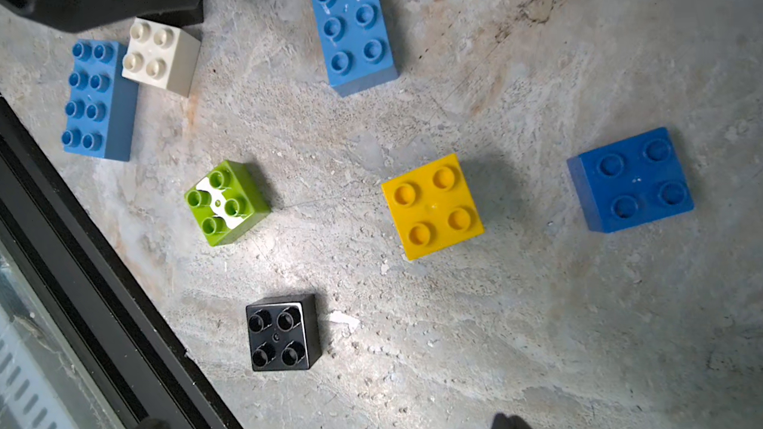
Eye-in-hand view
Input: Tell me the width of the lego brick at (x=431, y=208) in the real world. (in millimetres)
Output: The lego brick at (x=431, y=208): about 31 mm.
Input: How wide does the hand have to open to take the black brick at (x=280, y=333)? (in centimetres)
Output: Looks like 3.5 cm.
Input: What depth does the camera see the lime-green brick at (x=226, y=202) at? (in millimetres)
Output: The depth is 202 mm.
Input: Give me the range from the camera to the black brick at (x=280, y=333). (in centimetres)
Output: That's 19.9 cm.
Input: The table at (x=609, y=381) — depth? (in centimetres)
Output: It's roughly 17.6 cm from the lens.
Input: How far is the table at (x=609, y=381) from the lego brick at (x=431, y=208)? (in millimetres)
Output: Roughly 110 mm.
